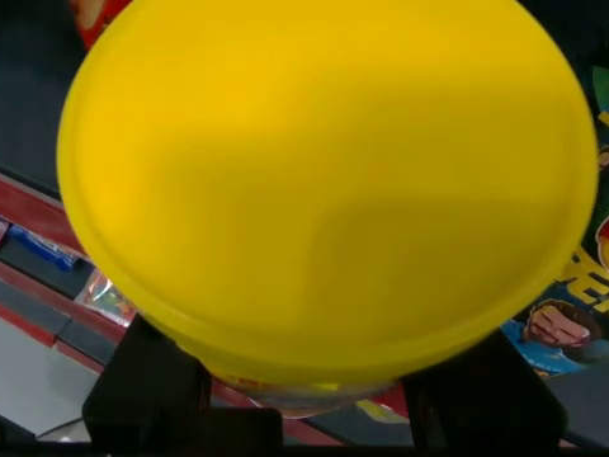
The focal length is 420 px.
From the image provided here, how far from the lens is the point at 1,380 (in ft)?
3.433

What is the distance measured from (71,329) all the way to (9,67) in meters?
0.837

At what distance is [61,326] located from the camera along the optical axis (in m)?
1.069

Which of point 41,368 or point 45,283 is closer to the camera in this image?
point 45,283

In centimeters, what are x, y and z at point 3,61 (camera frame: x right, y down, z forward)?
(-33.2, -18.5, 43.4)

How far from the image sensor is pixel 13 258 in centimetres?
73.9

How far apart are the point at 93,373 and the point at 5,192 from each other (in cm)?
88.1

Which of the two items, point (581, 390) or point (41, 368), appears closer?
point (581, 390)

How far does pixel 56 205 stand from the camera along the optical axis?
1.081 ft

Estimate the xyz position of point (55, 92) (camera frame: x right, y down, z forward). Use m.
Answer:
(-0.258, -0.141, 0.412)

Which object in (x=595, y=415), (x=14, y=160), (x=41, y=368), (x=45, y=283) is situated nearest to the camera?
(x=595, y=415)

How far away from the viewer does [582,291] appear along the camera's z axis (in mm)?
183

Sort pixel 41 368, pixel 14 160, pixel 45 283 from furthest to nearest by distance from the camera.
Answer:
pixel 41 368
pixel 45 283
pixel 14 160

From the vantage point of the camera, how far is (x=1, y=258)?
0.741 metres

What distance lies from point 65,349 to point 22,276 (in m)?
0.404

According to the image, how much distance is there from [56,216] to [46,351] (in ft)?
3.150

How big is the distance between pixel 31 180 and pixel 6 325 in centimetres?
101.8

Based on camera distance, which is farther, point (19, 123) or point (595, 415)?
point (19, 123)

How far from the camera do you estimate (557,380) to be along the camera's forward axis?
28.4 cm

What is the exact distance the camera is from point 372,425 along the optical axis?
64.5cm

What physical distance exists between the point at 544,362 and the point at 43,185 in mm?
382

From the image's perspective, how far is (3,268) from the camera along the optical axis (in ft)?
2.431

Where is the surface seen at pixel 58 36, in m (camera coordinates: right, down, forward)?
(-0.286, -0.224, 0.464)
